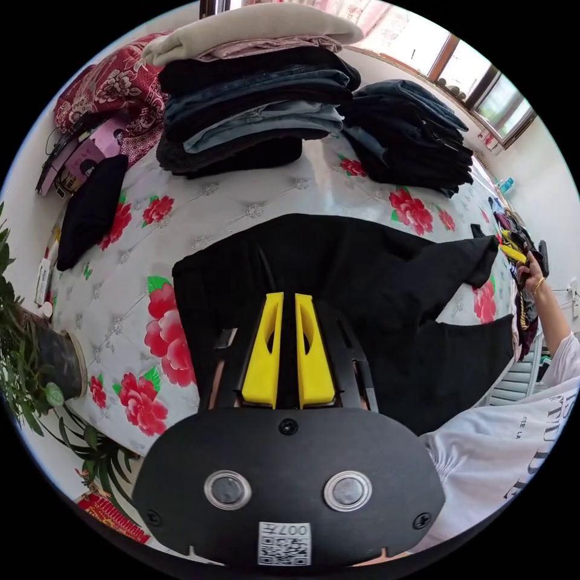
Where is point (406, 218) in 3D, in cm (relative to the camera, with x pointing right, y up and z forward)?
(28.2, 18.6, 33.7)

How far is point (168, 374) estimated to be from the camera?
0.751 feet

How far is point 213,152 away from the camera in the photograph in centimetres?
23.0

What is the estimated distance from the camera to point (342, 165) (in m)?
0.352

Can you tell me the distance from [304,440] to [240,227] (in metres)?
0.314

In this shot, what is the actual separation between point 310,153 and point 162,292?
1.533 ft

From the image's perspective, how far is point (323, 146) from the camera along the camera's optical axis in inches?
14.33

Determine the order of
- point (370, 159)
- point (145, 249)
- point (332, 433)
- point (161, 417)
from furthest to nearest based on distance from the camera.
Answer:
point (370, 159), point (145, 249), point (161, 417), point (332, 433)

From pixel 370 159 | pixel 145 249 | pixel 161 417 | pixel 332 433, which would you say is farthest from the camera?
pixel 370 159

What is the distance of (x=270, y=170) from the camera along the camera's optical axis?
325 mm

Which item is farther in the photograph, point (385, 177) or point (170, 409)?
point (385, 177)

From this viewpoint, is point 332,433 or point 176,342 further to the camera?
point 176,342

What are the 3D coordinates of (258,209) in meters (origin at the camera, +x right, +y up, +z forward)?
(-0.062, 0.161, 0.299)

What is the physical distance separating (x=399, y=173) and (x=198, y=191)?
0.482 m

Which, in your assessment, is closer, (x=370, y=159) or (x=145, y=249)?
(x=145, y=249)

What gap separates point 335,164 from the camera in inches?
13.78

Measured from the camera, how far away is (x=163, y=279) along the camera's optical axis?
256mm

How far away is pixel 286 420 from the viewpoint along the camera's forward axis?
4.9cm

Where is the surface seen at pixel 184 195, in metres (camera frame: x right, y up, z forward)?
(-0.236, 0.218, 0.294)

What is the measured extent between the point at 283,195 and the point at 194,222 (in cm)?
18.5

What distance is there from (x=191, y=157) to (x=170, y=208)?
4.79 inches

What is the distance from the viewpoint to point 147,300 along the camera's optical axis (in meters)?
0.247

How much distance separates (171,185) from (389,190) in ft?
1.790
